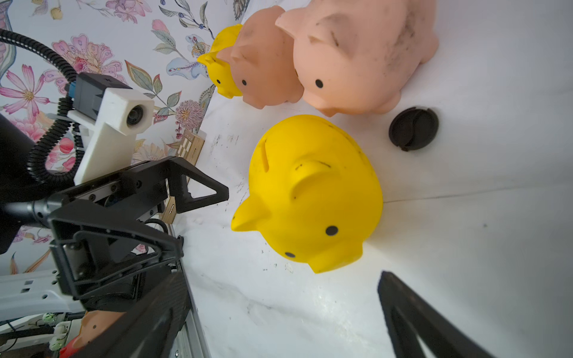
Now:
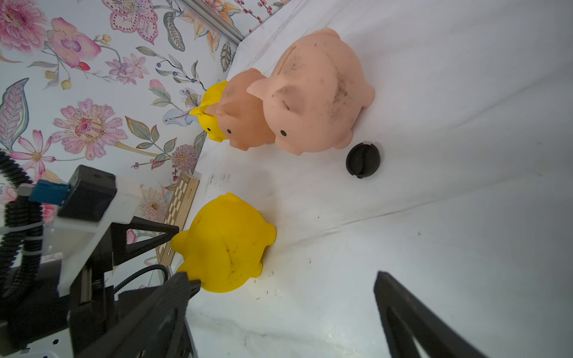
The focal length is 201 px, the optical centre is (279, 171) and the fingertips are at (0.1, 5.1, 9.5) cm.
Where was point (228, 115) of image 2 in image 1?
[245, 60]
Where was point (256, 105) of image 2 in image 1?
[279, 51]
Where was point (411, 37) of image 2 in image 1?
out of view
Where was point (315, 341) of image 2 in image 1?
[330, 324]
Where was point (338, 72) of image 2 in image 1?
[410, 0]
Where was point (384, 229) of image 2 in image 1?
[434, 215]
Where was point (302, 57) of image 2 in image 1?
out of view
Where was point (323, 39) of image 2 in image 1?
out of view
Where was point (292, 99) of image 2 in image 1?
[343, 32]
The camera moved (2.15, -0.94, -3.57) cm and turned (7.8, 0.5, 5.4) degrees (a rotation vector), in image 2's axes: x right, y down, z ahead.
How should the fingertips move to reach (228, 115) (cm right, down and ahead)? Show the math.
Match in image 1: (245, 60)
Lens distortion: small, but non-square pixels can throw off triangulation
Depth ≈ 28.5 cm
Right of the camera ≈ -7.3 cm
Down from the camera ≈ -7.5 cm
From the fingertips = (right, down, depth) - fingertips = (-7.3, -7.5, 28.5) - (0.1, 5.1, 9.5) = (-7.4, -12.6, 19.0) cm
Would closing now pinch that exact spot? no
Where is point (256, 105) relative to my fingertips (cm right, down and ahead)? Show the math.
Match in image 1: (279, 51)
Lens distortion: small, but non-square pixels can throw off triangulation
Depth ≈ 28.8 cm
Right of the camera ≈ -3.4 cm
Down from the camera ≈ -8.9 cm
From the fingertips = (right, down, depth) - fingertips = (-3.4, -8.9, 28.8) - (0.1, 5.1, 9.5) = (-3.5, -14.0, 19.3) cm
Would closing now pinch that exact spot? no
